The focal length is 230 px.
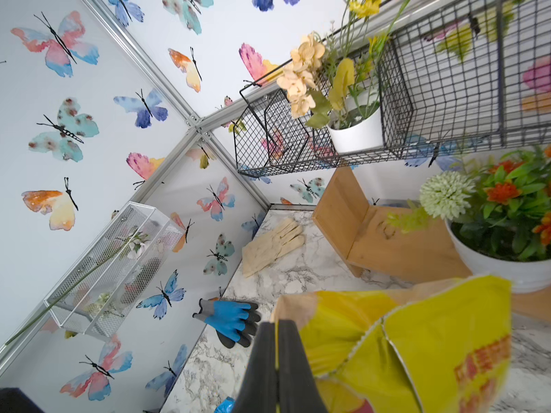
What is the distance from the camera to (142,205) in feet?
1.812

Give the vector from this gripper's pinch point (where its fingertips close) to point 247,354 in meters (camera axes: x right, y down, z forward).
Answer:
(-0.072, 0.304, 0.498)

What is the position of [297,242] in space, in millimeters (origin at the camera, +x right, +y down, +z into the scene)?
(67, 104, 726)

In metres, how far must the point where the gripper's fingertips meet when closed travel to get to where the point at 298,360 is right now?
0.029

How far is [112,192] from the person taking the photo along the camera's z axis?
24.45 inches

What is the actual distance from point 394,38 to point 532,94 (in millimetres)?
208

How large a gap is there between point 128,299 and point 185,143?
1.438 ft

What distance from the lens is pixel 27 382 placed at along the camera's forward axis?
1.656 feet

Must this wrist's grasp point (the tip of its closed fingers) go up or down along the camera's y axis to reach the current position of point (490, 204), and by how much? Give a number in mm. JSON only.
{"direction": "up", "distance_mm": 52}

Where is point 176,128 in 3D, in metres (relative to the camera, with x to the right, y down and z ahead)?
(-0.318, -0.231, 0.731)

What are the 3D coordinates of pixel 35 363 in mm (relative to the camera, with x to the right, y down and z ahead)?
(-546, 333, 514)

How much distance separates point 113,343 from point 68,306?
208 millimetres

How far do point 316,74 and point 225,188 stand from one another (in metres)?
0.609

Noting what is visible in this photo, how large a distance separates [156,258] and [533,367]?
690 millimetres

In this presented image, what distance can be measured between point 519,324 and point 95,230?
887mm

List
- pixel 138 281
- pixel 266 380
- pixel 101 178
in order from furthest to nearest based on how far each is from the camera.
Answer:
pixel 101 178 → pixel 138 281 → pixel 266 380

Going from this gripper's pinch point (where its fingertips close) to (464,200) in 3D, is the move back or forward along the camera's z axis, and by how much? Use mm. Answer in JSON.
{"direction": "forward", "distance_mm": 211}

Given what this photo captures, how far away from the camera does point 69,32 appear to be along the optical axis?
0.545m

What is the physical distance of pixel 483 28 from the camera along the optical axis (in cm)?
31.3

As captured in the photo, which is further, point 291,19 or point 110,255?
point 110,255

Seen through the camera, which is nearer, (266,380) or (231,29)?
(266,380)

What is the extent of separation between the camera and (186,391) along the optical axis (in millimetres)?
630

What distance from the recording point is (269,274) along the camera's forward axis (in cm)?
71.7

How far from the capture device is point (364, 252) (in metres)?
0.498

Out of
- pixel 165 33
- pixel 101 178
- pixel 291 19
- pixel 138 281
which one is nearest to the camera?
pixel 291 19

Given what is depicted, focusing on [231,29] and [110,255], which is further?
[110,255]

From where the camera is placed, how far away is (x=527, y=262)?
25.7 cm
